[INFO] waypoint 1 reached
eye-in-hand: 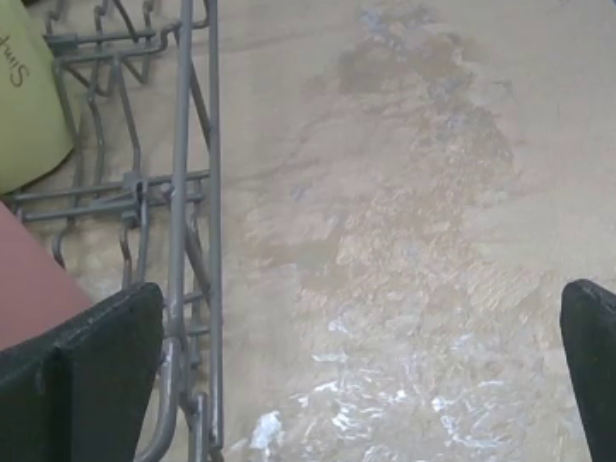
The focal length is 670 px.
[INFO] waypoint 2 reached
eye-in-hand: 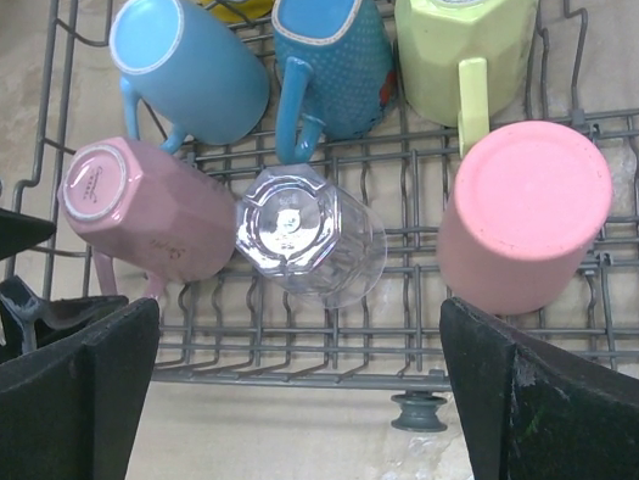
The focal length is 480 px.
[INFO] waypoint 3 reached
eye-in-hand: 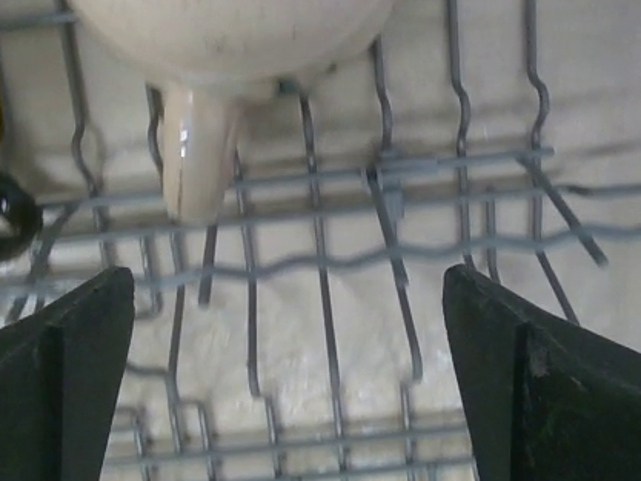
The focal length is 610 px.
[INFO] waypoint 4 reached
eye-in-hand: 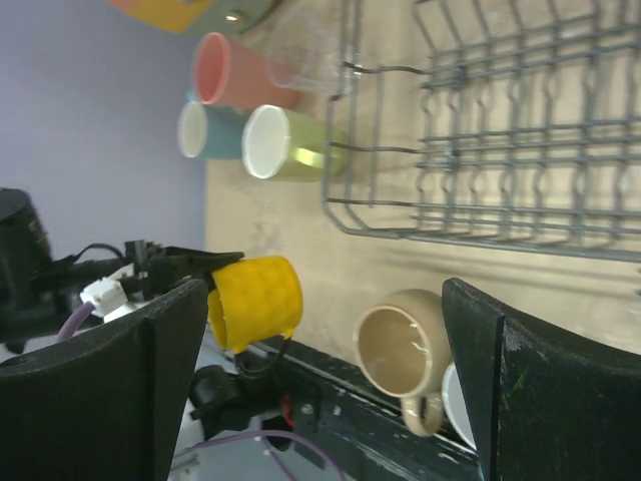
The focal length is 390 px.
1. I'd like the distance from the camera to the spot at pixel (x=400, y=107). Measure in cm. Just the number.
44.9
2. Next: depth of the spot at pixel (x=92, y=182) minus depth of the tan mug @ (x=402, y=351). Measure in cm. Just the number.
25.6
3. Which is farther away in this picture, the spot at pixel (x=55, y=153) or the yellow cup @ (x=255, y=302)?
spot at pixel (x=55, y=153)
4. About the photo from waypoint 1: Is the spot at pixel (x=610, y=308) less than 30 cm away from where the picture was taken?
yes
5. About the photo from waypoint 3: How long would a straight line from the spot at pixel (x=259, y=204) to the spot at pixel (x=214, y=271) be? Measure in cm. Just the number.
3.4
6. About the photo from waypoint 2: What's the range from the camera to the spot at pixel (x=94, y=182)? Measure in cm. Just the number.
27.8
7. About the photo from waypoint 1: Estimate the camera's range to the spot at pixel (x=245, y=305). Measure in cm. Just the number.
29.6
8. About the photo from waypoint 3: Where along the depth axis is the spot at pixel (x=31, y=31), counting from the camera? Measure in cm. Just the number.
21.9
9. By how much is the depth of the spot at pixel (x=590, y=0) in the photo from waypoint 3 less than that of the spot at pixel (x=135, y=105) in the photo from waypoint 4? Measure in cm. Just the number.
47.2
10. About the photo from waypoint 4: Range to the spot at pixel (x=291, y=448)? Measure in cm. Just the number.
60.3
